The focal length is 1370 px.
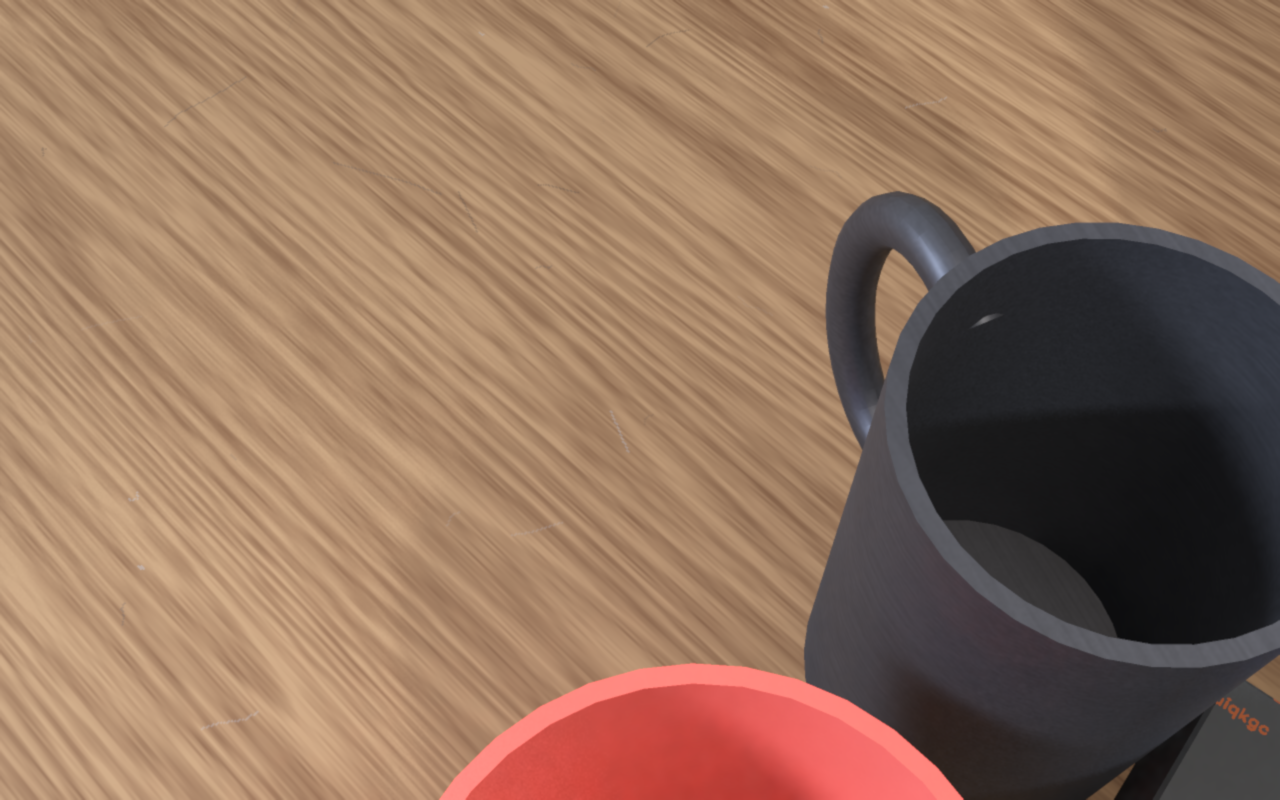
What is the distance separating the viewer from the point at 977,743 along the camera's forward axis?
22.0cm

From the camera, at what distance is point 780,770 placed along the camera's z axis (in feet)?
0.717

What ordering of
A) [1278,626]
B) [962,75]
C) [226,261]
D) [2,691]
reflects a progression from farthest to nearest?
[962,75], [226,261], [2,691], [1278,626]

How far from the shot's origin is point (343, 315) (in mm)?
329

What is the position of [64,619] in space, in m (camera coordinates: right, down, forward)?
(-0.124, 0.047, 0.294)

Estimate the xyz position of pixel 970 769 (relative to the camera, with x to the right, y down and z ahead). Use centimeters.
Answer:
(5.6, 6.3, 23.3)

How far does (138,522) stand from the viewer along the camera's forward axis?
0.998ft

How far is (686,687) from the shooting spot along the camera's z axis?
201mm

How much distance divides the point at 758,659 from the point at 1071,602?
2.66 inches

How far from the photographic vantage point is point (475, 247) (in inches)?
13.32

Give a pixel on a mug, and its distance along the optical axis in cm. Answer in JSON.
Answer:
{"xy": [1059, 486], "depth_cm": 27.4}

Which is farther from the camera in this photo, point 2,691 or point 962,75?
point 962,75

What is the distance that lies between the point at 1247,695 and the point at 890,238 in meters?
0.104

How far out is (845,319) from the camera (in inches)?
10.61

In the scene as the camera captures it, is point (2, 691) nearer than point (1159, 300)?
No

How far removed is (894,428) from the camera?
0.622 ft

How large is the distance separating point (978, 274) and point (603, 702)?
0.084m

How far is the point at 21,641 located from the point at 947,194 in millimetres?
240
